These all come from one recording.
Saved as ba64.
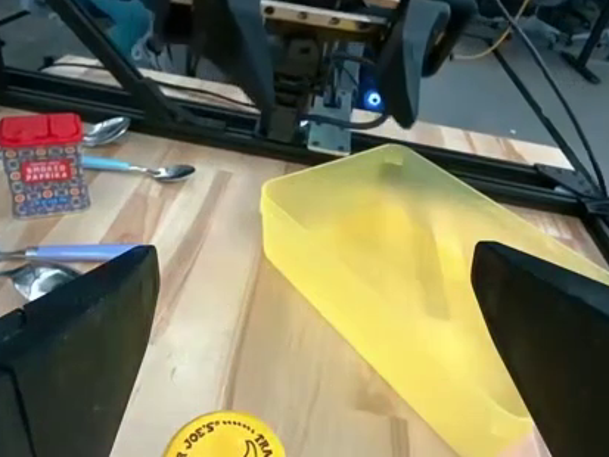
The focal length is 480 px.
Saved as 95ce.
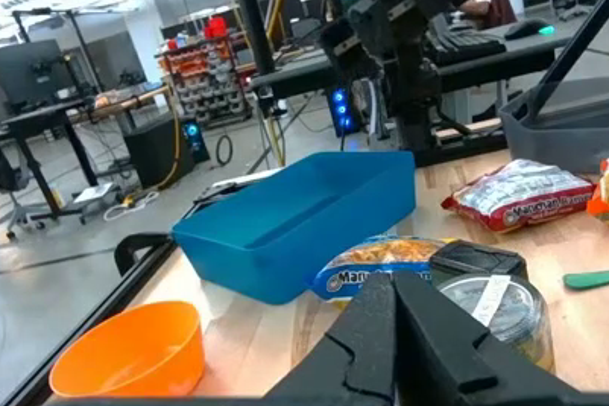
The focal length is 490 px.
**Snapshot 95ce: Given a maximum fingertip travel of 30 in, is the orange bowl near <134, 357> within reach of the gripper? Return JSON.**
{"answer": true}

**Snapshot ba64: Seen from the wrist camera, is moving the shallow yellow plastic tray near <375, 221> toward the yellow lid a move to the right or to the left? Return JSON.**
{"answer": "left"}

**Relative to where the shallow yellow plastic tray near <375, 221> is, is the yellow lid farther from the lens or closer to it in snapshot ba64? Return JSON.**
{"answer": "closer"}

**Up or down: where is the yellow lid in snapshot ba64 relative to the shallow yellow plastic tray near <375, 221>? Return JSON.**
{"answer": "down"}

